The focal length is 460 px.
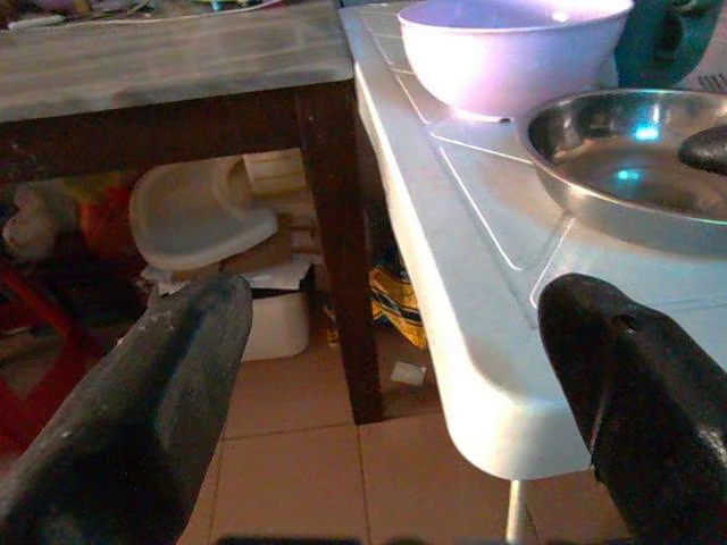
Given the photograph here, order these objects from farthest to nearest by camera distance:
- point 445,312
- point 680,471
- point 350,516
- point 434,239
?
point 350,516 > point 434,239 > point 445,312 > point 680,471

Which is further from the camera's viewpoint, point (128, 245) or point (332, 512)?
point (128, 245)

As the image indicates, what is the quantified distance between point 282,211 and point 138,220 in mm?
305

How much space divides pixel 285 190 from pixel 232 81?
1.794ft

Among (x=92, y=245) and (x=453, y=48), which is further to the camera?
(x=92, y=245)

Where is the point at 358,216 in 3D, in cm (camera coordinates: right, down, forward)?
(-1.4, -6.8, 58.1)

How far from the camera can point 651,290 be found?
182 millimetres

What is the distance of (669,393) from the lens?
0.209 feet

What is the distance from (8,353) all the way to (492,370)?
1.218 meters

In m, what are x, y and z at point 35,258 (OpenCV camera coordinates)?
(-0.719, -0.027, 0.987)

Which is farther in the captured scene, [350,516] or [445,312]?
[350,516]

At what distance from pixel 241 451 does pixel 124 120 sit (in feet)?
2.087

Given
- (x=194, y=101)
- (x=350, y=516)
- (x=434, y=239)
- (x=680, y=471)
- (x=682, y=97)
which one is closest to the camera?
(x=680, y=471)

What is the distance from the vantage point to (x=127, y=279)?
105.9cm

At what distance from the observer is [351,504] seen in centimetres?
79.1

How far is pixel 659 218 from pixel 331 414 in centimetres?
81.8

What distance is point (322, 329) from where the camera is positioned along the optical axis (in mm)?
1045

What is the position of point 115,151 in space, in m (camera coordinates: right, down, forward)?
(-0.275, -0.129, 0.496)

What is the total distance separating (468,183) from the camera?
256mm

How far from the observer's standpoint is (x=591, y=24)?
248mm

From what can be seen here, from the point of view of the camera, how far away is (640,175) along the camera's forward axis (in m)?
0.250

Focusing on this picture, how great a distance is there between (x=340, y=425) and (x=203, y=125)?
0.621m

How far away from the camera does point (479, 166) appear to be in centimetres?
27.0
